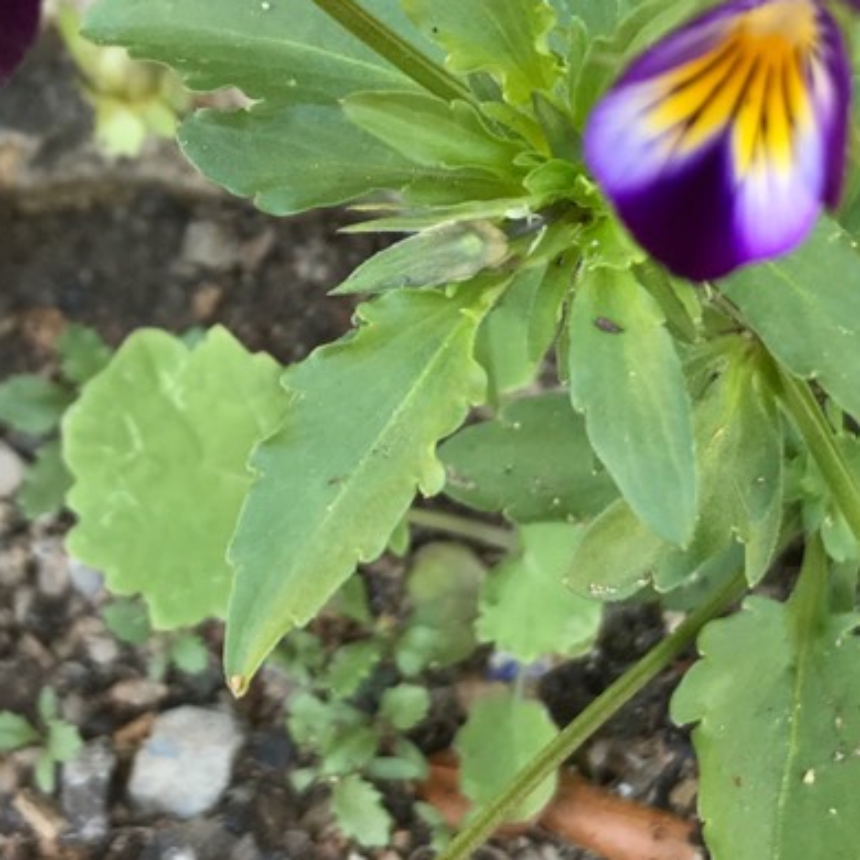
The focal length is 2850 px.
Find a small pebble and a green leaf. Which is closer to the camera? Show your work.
Small pebble: pixel (186, 761), depth ≈ 22.1 cm
Green leaf: pixel (349, 461), depth ≈ 17.1 cm
Compare the depths: 17.1 < 22.1
Closer to the camera: green leaf
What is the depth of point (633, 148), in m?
0.14
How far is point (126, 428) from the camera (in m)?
0.22
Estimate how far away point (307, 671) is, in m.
0.22
